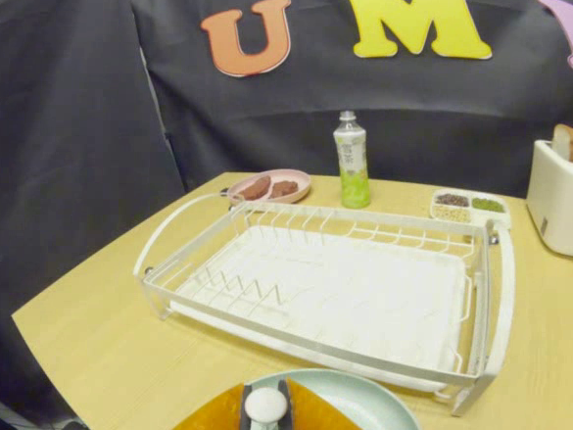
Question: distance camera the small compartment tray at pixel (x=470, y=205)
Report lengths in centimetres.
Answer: I'd say 60.2 cm.

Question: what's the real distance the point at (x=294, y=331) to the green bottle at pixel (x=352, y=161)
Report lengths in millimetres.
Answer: Close to 413 mm.

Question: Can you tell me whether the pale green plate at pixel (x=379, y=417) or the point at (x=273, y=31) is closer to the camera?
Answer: The pale green plate at pixel (x=379, y=417) is nearer.

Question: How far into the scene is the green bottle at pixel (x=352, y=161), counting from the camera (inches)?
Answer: That's 24.3 in.

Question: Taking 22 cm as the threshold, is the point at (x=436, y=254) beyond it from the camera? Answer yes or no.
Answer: Yes.

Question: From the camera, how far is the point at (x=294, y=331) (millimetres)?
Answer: It's roughly 333 mm from the lens.

